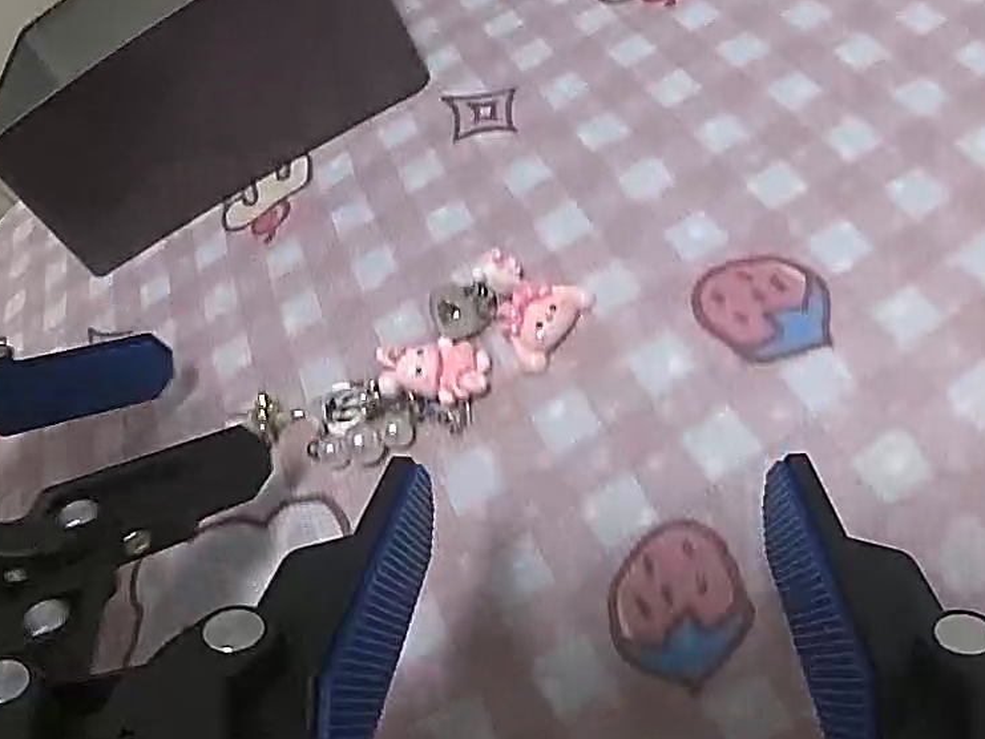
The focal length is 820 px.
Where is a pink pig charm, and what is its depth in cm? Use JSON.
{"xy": [447, 372], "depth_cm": 18.4}
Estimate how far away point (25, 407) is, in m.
0.166
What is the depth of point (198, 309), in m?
0.228
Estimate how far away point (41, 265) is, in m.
0.273
